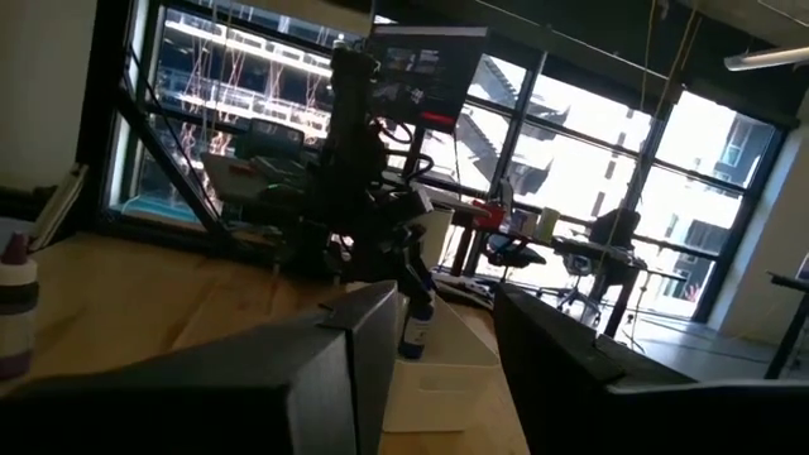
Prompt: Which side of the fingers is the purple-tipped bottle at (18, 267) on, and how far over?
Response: left by 32.4cm

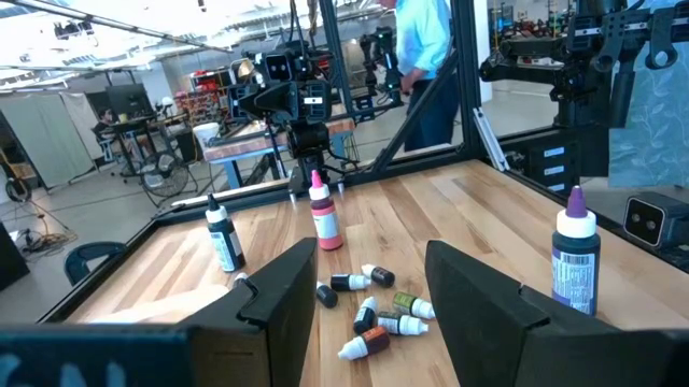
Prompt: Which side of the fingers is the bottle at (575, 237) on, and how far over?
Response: right by 17.4cm

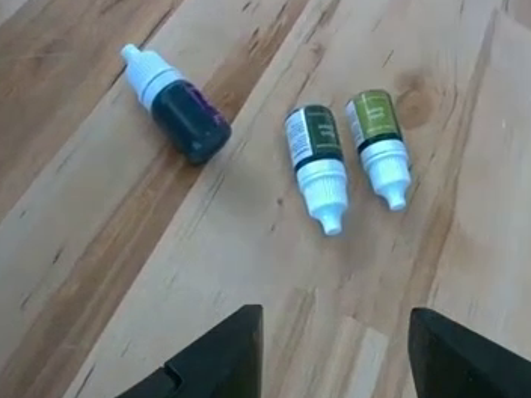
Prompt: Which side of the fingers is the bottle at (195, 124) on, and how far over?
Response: left by 4.8cm

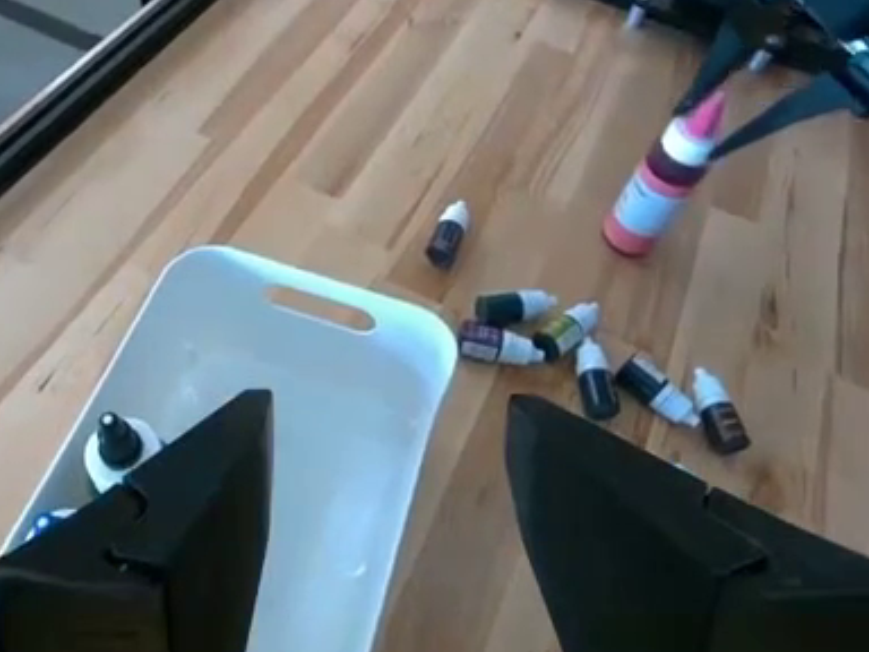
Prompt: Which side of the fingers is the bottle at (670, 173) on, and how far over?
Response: right by 18.4cm

